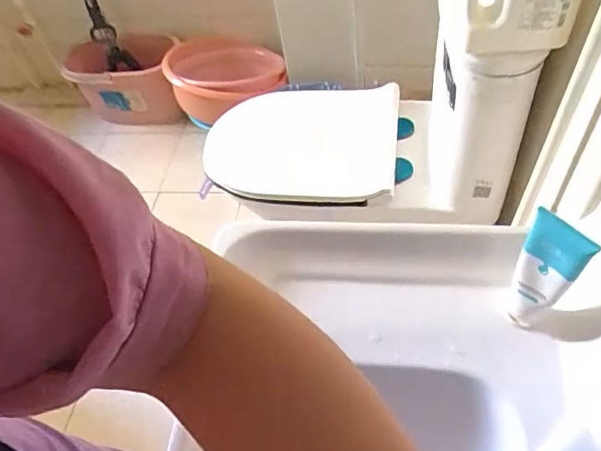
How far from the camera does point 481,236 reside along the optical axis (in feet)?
1.80

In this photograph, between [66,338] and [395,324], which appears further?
[395,324]

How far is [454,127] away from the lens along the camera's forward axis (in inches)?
33.41

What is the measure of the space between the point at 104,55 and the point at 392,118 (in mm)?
1043

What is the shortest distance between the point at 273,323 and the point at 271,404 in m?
0.04

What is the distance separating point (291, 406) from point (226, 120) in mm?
1170

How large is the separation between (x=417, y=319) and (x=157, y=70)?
140.8cm

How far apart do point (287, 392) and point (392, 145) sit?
45.31 inches

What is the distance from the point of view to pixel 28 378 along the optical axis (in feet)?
0.65

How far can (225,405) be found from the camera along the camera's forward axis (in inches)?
9.26

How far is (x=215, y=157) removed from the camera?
56.26 inches

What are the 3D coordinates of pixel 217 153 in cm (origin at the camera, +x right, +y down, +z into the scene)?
(-23.5, -20.3, 142.3)

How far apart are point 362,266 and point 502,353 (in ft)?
0.60

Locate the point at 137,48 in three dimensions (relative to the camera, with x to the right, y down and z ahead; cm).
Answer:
(-58.5, -63.9, 183.6)

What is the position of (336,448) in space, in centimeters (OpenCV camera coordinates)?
(1.7, 10.2, 22.0)

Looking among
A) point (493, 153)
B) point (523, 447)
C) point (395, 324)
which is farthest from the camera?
point (493, 153)

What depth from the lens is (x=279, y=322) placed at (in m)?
0.24

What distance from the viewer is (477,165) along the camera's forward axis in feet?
2.94

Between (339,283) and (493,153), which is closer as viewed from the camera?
(339,283)

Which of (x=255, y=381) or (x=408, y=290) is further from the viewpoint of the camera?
(x=408, y=290)

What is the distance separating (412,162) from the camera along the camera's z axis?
1075mm

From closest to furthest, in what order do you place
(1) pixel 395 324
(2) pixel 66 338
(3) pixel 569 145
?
(2) pixel 66 338 → (1) pixel 395 324 → (3) pixel 569 145

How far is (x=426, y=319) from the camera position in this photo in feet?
1.78
